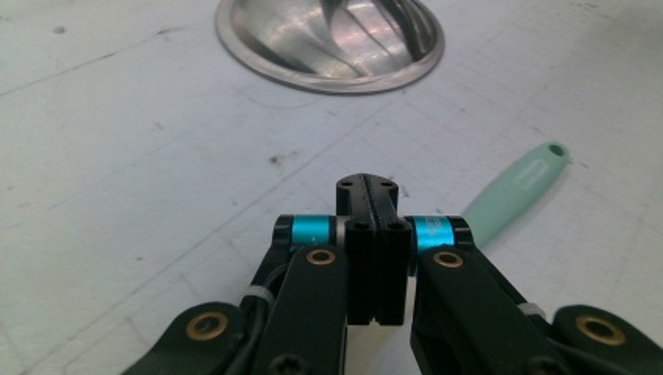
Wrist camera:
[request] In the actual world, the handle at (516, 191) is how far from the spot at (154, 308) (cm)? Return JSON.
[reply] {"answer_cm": 15.3}
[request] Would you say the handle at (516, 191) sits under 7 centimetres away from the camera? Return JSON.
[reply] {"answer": false}
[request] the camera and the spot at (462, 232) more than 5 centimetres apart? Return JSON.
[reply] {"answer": true}
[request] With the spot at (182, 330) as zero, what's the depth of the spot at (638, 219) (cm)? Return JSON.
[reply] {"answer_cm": 10.3}
